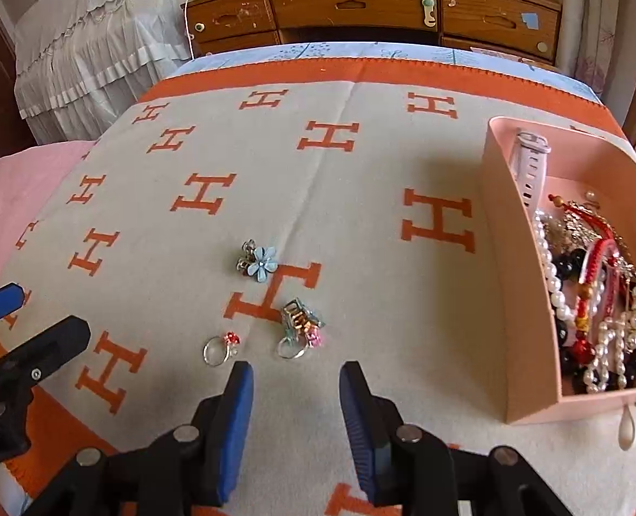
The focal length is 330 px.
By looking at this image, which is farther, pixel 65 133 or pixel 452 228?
pixel 65 133

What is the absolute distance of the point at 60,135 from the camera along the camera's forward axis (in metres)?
1.447

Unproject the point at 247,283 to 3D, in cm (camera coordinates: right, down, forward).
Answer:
(-4.0, 1.4, 18.7)

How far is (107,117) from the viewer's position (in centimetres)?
122.0

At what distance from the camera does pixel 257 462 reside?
5.04 inches

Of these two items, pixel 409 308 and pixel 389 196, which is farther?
pixel 389 196

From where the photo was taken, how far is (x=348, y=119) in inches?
10.77

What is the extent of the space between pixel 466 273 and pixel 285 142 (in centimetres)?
17.7

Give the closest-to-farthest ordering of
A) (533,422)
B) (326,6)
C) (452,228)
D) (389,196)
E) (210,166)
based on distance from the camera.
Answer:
(533,422) → (452,228) → (389,196) → (210,166) → (326,6)

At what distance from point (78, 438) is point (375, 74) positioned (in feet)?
1.382

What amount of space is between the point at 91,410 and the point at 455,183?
27.9cm

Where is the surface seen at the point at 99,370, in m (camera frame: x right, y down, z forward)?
(-0.136, 0.069, 0.166)

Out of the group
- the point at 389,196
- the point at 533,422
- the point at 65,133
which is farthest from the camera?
the point at 65,133

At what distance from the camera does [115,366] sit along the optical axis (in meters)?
0.166

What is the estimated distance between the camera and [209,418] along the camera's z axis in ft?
0.274

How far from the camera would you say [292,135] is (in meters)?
0.270

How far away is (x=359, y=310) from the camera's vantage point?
167mm

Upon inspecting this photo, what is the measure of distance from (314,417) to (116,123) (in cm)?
46.4

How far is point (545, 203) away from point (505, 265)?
3.09 inches

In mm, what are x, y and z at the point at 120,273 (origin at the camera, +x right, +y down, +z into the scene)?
(-142, 9, 209)

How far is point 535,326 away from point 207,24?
1.226 meters

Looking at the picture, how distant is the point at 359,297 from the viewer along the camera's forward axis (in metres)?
0.172

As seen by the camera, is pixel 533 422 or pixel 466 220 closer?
pixel 533 422
